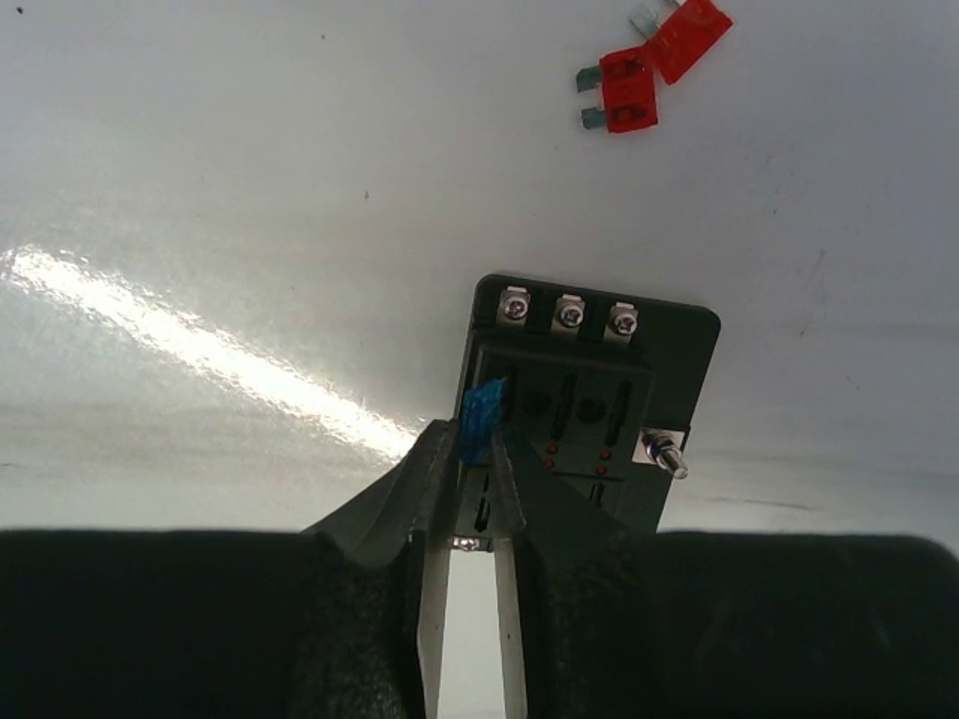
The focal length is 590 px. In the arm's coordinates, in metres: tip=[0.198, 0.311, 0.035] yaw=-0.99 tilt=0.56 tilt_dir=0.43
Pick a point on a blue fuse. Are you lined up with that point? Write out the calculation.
Blue fuse: at (484, 400)
Where the gripper would land: (461, 434)
Gap right in the picture ≈ 0.005 m
Gap up in the picture ≈ 0.008 m
Picture right, in the arm's axes = (cos(yaw), sin(yaw)) = (cos(-0.99), sin(-0.99)) = (0.549, -0.836)
Picture up, in the arm's axes = (-sin(yaw), cos(yaw)) = (0.836, 0.549)
Move = gap right · picture right + gap up · picture up = 0.005 · (0.549, -0.836) + 0.008 · (0.836, 0.549) = (0.009, 0.000) m
New position = tip + move = (0.198, 0.311) + (0.009, 0.000) = (0.207, 0.311) m
Distance to move = √(0.009² + 0.000²) = 0.009 m
Lined up (within 0.02 m)? 0.009 < 0.02, so yes
